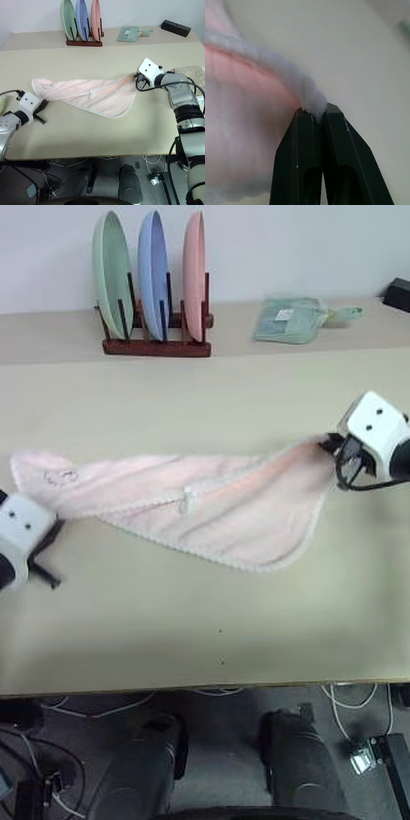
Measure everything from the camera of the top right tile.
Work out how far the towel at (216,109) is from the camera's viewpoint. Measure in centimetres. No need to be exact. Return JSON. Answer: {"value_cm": 10}
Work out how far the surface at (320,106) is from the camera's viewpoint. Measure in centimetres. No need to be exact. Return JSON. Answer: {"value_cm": 8}
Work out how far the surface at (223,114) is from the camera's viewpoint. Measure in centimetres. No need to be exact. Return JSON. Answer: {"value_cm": 10}
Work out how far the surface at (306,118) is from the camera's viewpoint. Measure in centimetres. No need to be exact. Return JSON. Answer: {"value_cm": 7}
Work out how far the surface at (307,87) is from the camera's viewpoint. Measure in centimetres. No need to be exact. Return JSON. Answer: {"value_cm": 8}
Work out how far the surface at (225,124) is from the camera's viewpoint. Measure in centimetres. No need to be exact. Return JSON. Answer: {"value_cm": 9}
